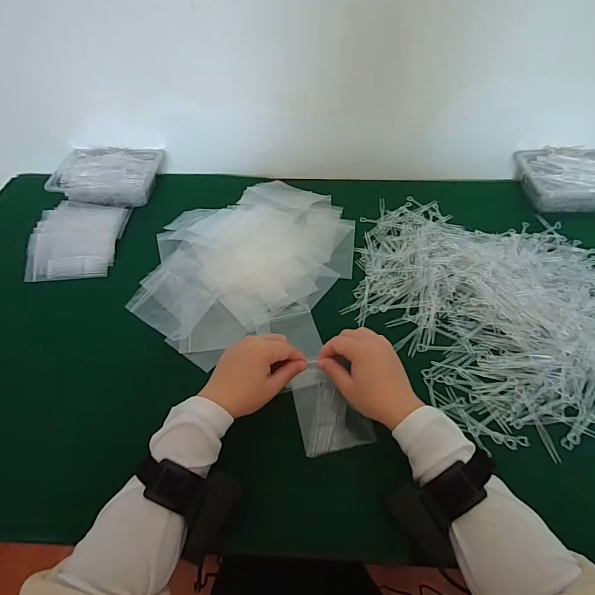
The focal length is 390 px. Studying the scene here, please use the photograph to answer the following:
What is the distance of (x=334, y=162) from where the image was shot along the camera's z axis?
818 mm

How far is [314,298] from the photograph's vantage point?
1.843 ft

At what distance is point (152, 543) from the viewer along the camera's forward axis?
0.333 m

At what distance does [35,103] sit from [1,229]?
49.3 cm

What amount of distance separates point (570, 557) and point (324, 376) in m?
0.265

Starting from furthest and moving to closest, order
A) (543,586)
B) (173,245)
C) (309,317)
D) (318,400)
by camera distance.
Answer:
(173,245), (309,317), (318,400), (543,586)

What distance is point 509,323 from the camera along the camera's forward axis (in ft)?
1.673

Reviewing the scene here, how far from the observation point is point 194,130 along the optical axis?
78.6 centimetres

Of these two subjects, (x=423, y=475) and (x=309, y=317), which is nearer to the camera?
(x=423, y=475)

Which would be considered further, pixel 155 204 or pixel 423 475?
pixel 155 204

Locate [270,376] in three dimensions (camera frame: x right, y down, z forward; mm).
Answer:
(-29, 85, 418)

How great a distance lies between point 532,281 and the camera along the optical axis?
0.543 meters

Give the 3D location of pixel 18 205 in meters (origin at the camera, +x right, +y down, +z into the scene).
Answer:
(-0.506, -0.167, 0.706)

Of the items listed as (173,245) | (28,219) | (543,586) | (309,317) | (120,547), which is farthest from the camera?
(28,219)

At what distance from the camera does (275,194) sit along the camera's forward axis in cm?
68.3

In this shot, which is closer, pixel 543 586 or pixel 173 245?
pixel 543 586

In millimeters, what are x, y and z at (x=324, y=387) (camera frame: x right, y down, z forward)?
(32, 104, 453)

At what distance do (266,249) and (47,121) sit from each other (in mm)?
804

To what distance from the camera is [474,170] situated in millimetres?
776

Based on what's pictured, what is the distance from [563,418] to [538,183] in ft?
1.260

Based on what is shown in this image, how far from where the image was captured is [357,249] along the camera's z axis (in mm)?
622

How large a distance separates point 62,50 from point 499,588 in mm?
1288

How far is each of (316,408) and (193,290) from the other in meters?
0.244
